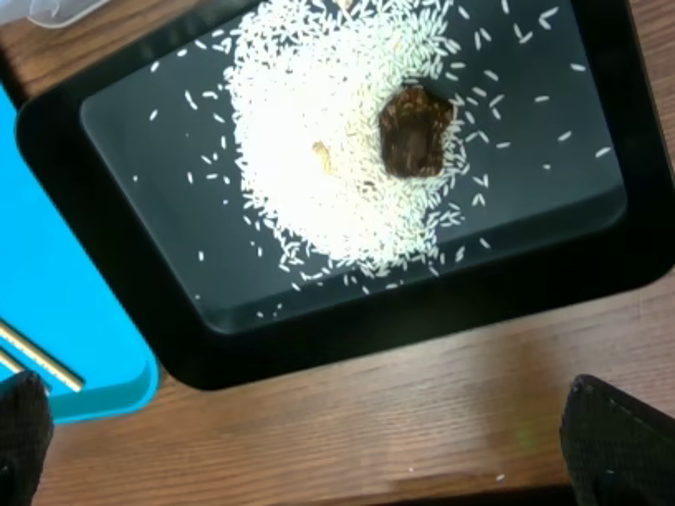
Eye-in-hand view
If we only count the gripper's forward direction, how far is the black tray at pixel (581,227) from the fingertips (m)? Tell me briefly.
=> Around 0.167 meters forward.
Determine the left-right offset of the black tray from the fingertips. Measure in m. Answer in a sentence.
=> It's 0.137 meters right.
